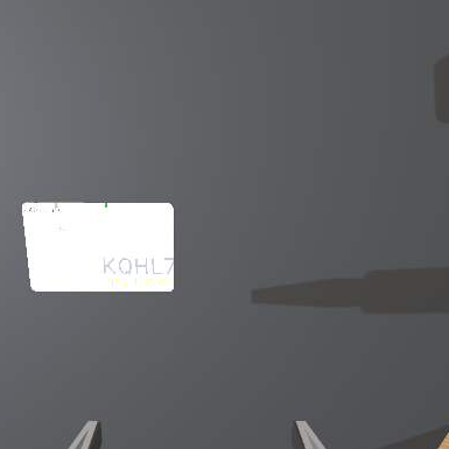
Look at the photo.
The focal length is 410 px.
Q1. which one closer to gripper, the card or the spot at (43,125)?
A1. It's the card.

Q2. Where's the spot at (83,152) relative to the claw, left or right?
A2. Hmm, left.

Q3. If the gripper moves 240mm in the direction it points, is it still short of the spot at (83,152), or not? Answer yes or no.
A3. No.

